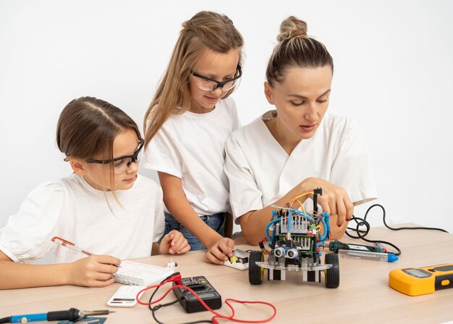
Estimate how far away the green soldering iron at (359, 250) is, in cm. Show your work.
Edges: (328, 245), (397, 256)
Real size parallel to the image plane ≈ 20.8 cm
Apparent size = √((397 - 328)² + (256 - 245)²) = 70 px
Focal length ≈ 480 px
Depth = focal length · real size / apparent size = 480 · 20.8 / 70 = 142.6 cm
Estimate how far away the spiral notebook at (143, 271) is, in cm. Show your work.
Edges: (118, 266), (170, 275)
Real size parallel to the image plane ≈ 14.2 cm
Apparent size = √((170 - 118)² + (275 - 266)²) = 53 px
Depth = focal length · real size / apparent size = 480 · 14.2 / 53 = 128.6 cm
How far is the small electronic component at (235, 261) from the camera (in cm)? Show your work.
Edges: (224, 262), (248, 262)
Real size parallel to the image plane ≈ 7.0 cm
Apparent size = 248 - 224 = 24 px
Depth = focal length · real size / apparent size = 480 · 7.0 / 24 = 140.0 cm
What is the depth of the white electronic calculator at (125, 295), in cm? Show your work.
Edges: (106, 304), (145, 287)
Real size parallel to the image plane ≈ 10.0 cm
Apparent size = √((145 - 106)² + (304 - 287)²) = 43 px
Depth = focal length · real size / apparent size = 480 · 10.0 / 43 = 111.6 cm
